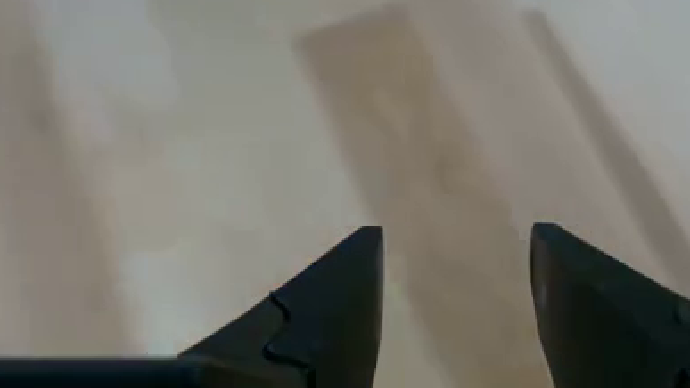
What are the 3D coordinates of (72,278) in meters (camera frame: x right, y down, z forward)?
(-0.093, 0.029, 0.211)

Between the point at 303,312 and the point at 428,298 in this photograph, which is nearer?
the point at 303,312

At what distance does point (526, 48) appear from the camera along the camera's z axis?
223 millimetres

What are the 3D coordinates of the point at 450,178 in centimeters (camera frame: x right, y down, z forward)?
(4.0, -0.6, 21.4)

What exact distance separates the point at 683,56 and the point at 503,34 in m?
0.076

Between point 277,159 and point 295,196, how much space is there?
0.016 meters

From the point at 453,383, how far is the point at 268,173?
0.324ft

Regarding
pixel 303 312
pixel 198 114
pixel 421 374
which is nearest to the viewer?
pixel 303 312

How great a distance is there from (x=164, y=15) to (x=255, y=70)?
4.3cm

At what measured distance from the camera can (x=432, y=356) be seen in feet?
0.658

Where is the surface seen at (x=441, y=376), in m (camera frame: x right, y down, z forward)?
(0.033, 0.062, 0.199)

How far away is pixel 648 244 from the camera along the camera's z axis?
206 mm

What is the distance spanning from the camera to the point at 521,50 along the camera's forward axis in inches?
8.79

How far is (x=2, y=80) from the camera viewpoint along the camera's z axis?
0.227 meters

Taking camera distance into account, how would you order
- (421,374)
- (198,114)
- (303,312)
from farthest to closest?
(198,114)
(421,374)
(303,312)

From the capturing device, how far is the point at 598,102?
218mm

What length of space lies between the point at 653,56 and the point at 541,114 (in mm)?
56

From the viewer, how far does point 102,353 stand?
0.205 meters

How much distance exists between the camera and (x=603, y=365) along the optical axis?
0.240 feet

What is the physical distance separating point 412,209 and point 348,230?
25 mm

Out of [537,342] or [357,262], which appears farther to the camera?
[537,342]

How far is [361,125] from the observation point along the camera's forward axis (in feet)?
0.718

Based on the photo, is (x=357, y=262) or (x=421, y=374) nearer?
(x=357, y=262)
